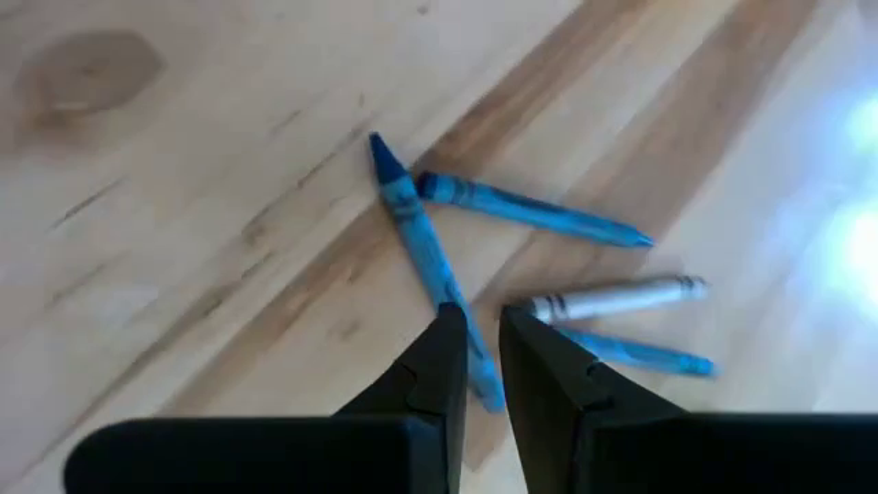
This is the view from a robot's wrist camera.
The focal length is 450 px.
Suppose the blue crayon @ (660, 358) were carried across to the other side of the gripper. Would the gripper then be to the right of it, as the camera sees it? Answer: yes
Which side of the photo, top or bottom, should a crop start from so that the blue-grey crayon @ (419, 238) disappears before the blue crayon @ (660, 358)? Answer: top
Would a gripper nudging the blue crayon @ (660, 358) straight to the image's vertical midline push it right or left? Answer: left
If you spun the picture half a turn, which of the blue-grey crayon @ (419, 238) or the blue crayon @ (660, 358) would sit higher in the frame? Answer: the blue crayon
